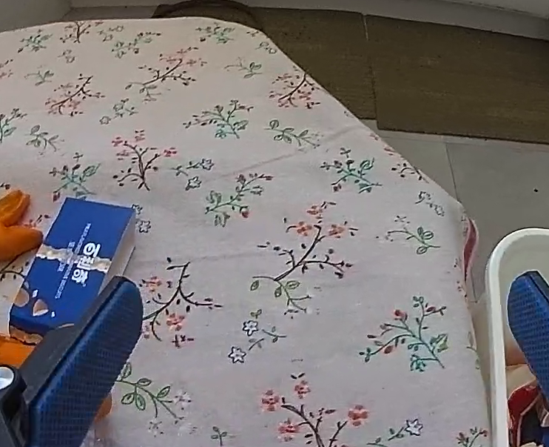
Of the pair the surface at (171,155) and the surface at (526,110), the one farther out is the surface at (526,110).
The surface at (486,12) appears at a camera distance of 88.6cm.
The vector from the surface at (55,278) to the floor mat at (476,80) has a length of 84.1cm.
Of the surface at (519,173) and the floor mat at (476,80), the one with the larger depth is the floor mat at (476,80).
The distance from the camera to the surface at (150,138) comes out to 33.8cm.
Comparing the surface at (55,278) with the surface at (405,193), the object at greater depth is the surface at (405,193).
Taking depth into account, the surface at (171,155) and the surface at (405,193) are 17.0cm apart.
